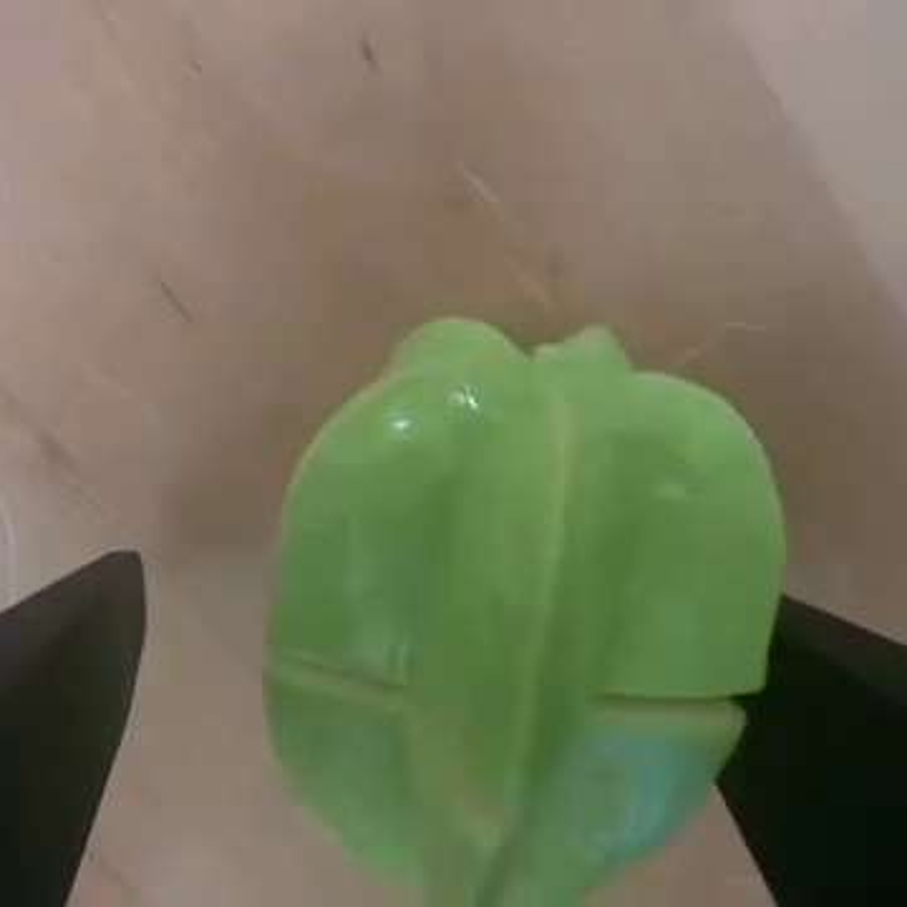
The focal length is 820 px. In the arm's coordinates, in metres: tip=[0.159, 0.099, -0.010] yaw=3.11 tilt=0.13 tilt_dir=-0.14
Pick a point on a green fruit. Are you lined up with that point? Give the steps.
Green fruit: pixel (525, 605)
Going straight down, the gripper lands at: (418, 590)
Error right in the image ≈ 0.010 m
Error up in the image ≈ 0.018 m
Image right, in the arm's axes = (cos(yaw), sin(yaw)) = (cos(3.11), sin(3.11)) = (-1.000, 0.032)
Image up, in the arm's axes = (-sin(yaw), cos(yaw)) = (-0.032, -1.000)
Move = error right × image right + error up × image up = 0.010 × (-1.000, 0.032) + 0.018 × (-0.032, -1.000) = (-0.011, -0.018) m
Target = tip + move = (0.159, 0.099) + (-0.011, -0.018) = (0.148, 0.081) m
Distance to move = √((-0.011)² + (-0.018)²) = 0.021 m
Lined up (within 0.02 m)? 0.021 ≥ 0.02, so no
